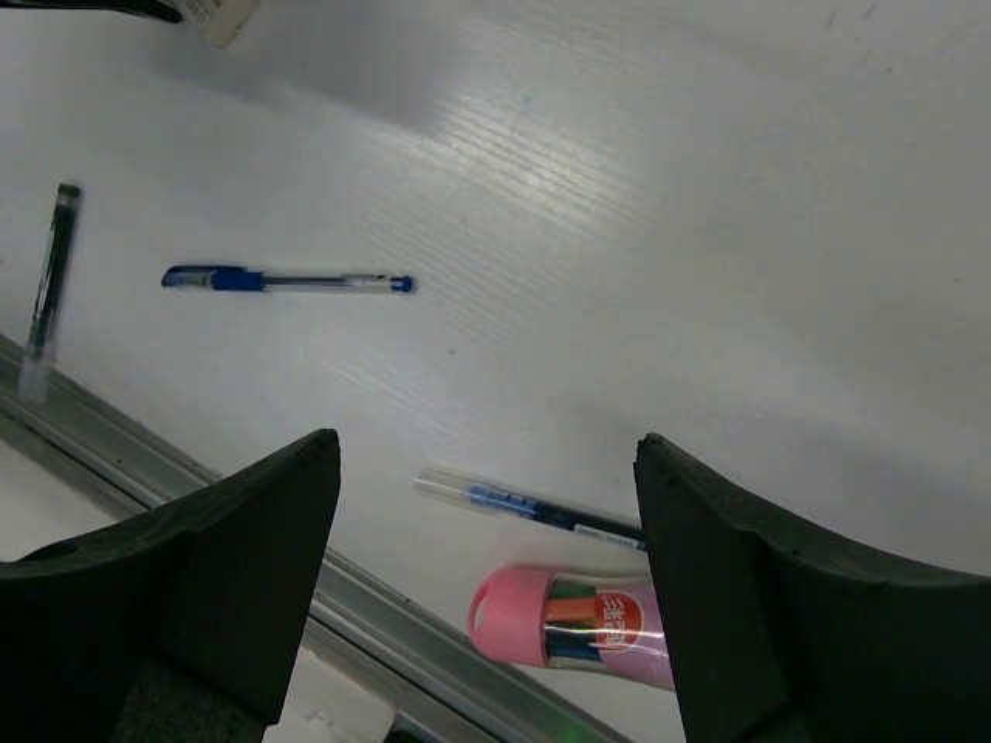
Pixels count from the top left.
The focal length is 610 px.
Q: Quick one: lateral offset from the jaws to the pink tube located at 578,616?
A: right by 3.6 centimetres
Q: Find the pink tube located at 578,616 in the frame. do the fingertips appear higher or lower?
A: higher
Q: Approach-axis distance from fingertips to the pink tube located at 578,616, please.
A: 0.6 centimetres
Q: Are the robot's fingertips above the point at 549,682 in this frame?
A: yes
